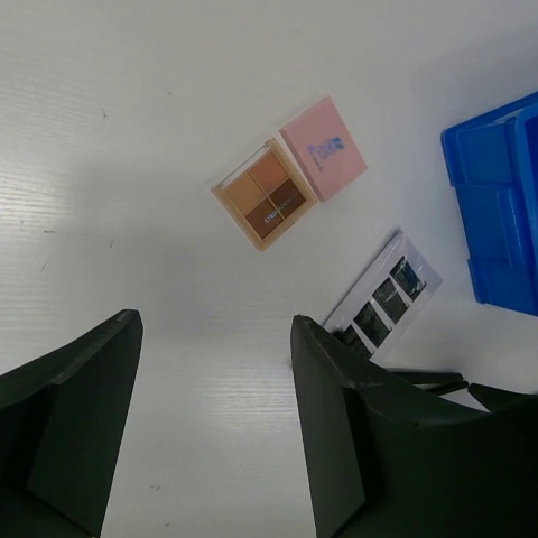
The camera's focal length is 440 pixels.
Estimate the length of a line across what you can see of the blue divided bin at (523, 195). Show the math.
Physical size ≈ 20.4 cm
Opposite edges: (515, 101), (515, 309)
Apparent size = 309 − 101 = 208 px
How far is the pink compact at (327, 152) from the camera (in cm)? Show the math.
Physical size ≈ 7.2 cm
Opposite edges: (304, 113), (346, 184)
Apparent size = √((346 − 304)² + (184 − 113)²) = 82 px
Distance = focal length × physical size ÷ apparent size = 440 × 7.2 ÷ 82 = 38.6 cm
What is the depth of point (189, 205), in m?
0.354
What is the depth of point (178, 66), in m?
0.335
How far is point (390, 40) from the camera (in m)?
0.390
